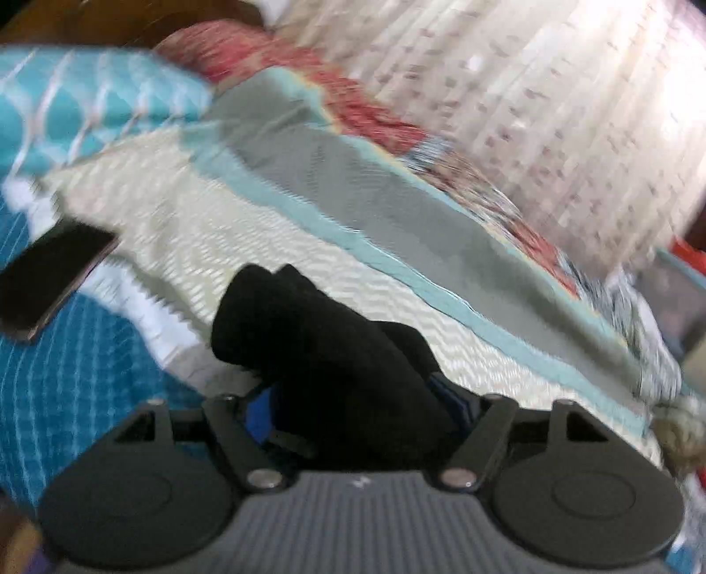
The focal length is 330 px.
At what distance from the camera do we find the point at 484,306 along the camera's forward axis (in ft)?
1.81

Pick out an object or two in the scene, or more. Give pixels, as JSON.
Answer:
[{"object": "black pants", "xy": [318, 345]}, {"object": "dark phone", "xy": [49, 278]}]

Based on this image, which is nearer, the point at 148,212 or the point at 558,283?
the point at 148,212

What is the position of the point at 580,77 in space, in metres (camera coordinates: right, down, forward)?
(0.915, -0.950, 0.894)

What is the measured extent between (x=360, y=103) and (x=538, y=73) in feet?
2.55

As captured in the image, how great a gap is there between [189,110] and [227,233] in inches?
13.16

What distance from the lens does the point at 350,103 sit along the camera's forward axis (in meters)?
0.84

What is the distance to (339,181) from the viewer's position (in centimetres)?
58.1

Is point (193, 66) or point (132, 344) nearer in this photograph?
point (132, 344)

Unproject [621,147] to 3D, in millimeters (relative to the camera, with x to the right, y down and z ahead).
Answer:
(1153, -693, 988)

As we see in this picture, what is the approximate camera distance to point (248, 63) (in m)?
0.53

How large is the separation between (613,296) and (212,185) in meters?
1.41

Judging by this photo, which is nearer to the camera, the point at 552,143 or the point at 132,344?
the point at 132,344

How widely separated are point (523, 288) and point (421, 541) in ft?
2.22

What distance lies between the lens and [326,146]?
59.9cm

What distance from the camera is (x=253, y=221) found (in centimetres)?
36.4

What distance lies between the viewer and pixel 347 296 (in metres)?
0.34

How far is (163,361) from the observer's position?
0.528 ft
